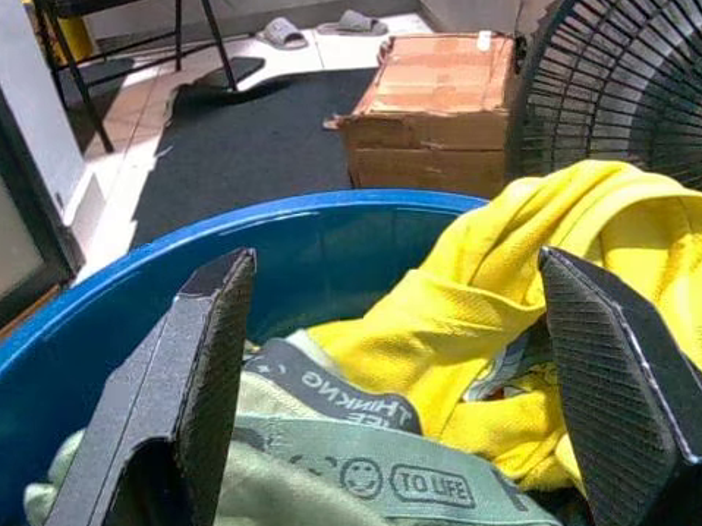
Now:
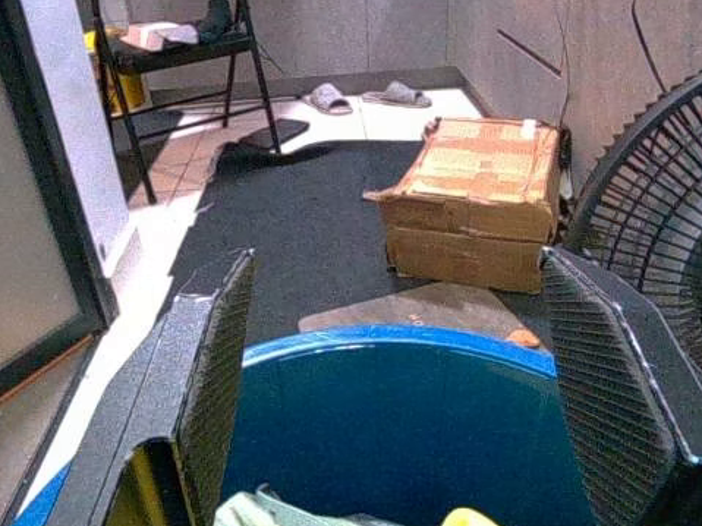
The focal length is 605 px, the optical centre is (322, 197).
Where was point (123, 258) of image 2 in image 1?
[83, 207]
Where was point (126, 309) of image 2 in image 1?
[91, 257]
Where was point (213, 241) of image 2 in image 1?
[175, 183]
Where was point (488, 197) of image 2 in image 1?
[447, 109]
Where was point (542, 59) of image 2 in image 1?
out of view
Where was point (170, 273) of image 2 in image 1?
[133, 218]
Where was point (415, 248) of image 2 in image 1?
[378, 168]
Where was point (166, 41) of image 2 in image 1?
out of view
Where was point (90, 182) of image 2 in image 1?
[37, 129]
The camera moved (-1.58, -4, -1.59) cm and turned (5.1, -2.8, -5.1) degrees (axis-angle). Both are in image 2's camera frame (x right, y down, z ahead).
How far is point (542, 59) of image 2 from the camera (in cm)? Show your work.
Match in image 1: out of view, so can't triangulate
Depth by eye ≈ 139.8 cm
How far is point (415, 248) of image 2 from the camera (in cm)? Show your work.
Match in image 1: (378, 168)
Lens distortion: small
With the camera's turn undone = (378, 168) rotated by (-5.1, 2.8, 5.1) degrees = (408, 228)
Disparity in y = 228 − 248 = -20 px
Pixels from centre = 228 − 197 = 31 px
Depth = (focal length × move down − pixels from centre × move ahead) ÷ disparity = (605 × (-4) − 31 × (-1.59)) ÷ (-20) = (-2420 − (-49.29)) ÷ (-20) = -2370.71 ÷ (-20) = 118.5 cm
